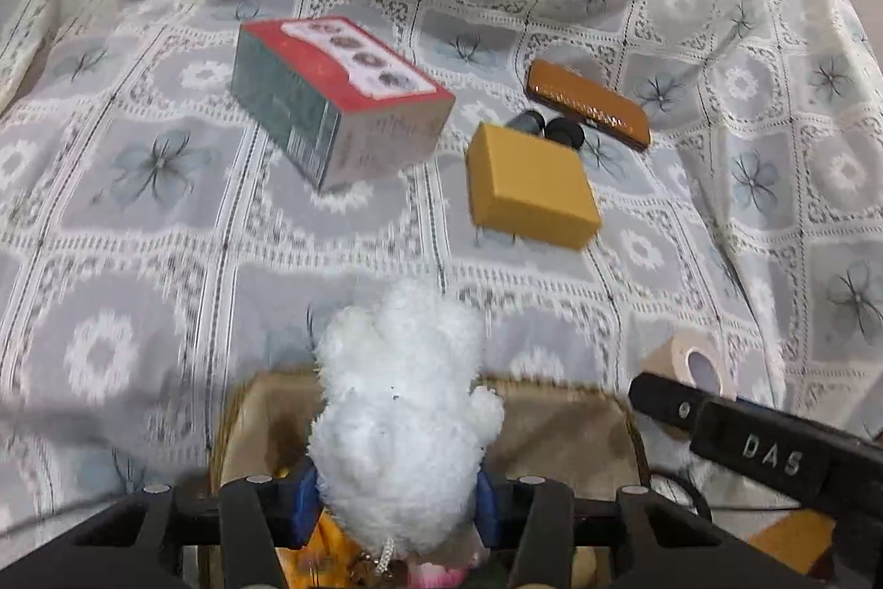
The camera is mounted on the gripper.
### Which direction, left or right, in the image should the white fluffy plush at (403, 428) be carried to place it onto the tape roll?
Right

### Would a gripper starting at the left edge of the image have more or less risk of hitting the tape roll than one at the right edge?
Less

